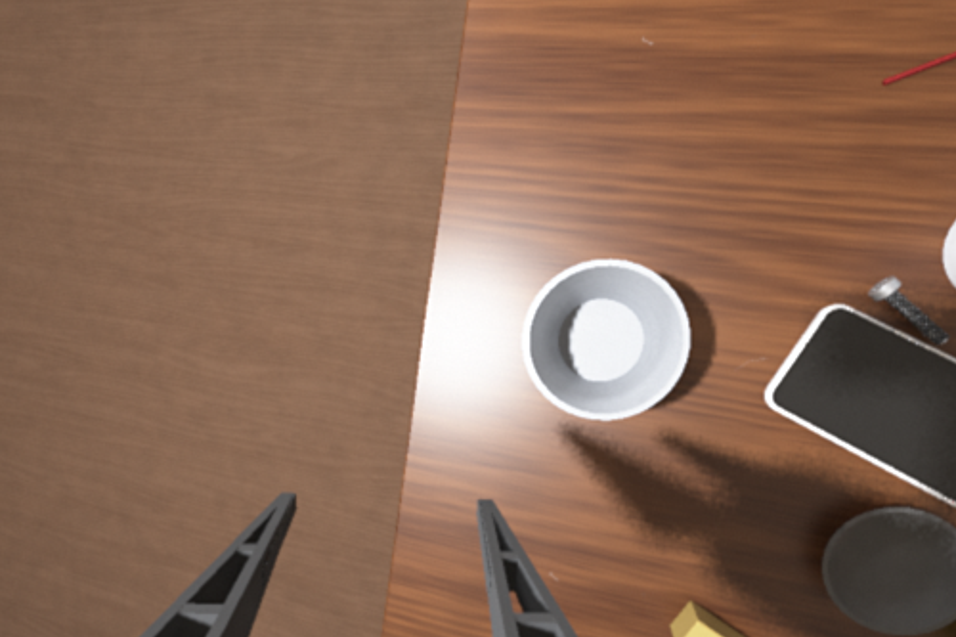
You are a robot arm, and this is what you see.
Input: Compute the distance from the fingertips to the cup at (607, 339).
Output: The fingertips are 25.0cm from the cup at (607, 339).
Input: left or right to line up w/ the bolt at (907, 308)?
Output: Confirmed: right.
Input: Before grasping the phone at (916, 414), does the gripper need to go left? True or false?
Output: false
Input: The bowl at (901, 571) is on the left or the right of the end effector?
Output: Going by the photo, right.
